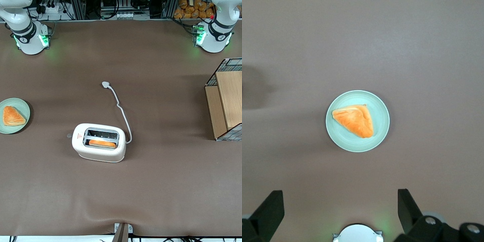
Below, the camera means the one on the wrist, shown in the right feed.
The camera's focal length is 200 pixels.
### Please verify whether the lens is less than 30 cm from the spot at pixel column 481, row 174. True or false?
False.

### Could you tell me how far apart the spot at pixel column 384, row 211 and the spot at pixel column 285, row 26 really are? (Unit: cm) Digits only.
69.8

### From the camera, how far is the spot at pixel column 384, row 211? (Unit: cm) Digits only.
70.6

